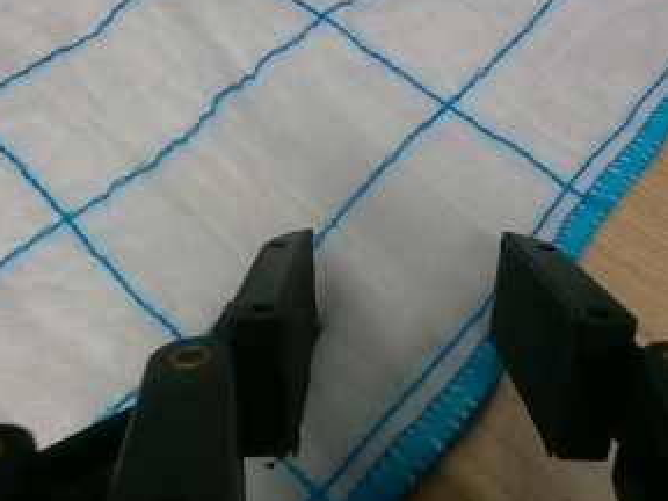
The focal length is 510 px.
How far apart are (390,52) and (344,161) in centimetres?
4.1

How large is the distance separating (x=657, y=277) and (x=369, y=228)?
0.069m

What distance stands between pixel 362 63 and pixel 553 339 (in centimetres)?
10.3

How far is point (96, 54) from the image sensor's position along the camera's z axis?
0.486 feet

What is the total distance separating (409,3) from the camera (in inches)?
6.19

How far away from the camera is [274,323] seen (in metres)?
0.070

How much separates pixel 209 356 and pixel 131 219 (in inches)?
2.65

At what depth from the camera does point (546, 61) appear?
0.482 feet

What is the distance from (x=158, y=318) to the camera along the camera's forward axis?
0.113 metres

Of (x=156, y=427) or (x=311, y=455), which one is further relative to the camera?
(x=311, y=455)

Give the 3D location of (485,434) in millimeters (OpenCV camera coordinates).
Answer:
(31, 38, 101)

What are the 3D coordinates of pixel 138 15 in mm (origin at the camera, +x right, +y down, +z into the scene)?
(-59, -72, 155)

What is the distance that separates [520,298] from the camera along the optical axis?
0.266ft

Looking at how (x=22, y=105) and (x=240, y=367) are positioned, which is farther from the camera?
(x=22, y=105)

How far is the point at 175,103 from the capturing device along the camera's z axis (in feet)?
0.459

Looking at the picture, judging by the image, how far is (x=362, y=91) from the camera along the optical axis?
0.141 metres

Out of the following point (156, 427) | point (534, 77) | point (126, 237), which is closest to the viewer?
point (156, 427)

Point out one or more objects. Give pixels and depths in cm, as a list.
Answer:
- blue hem (608, 195): 12.6 cm
- cloth (156, 114): 13.8 cm
